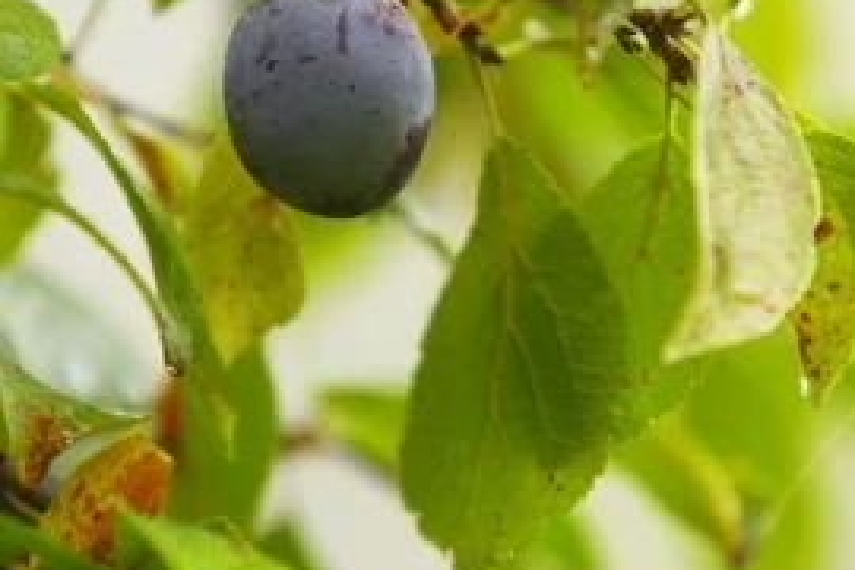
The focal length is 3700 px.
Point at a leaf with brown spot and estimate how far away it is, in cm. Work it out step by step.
Position in the image: (242, 254)
Opposite edges: (220, 137), (254, 343)
Span in the image = sqrt((254 - 220)^2 + (343 - 137)^2) = 209 px
Actual span: about 2.9 cm
Distance = focal length * actual span / span in the image = 3700 * 2.9 / 209 = 51.3 cm
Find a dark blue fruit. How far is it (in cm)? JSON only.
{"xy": [327, 90], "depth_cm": 44.8}
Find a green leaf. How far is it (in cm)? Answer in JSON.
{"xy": [514, 375], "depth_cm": 48.0}
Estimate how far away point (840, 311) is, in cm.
46.8
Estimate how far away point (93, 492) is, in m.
0.461
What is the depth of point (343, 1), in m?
0.451
